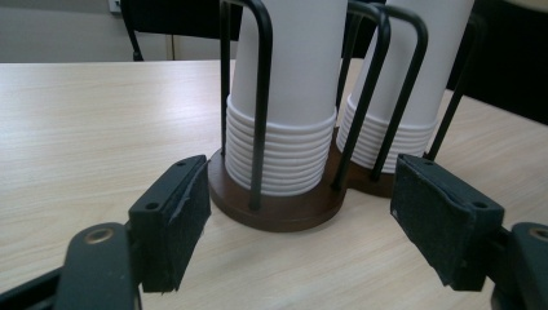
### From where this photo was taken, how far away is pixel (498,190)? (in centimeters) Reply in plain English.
In this image, the depth of pixel (498,190) is roughly 25.1 cm.

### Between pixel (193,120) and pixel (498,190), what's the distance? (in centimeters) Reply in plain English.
From pixel (193,120) to pixel (498,190) it is 30.2 cm.

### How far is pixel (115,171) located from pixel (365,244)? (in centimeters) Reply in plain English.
The straight-line distance between pixel (115,171) and pixel (365,244) is 19.1 cm.

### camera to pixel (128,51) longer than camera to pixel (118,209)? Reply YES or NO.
YES

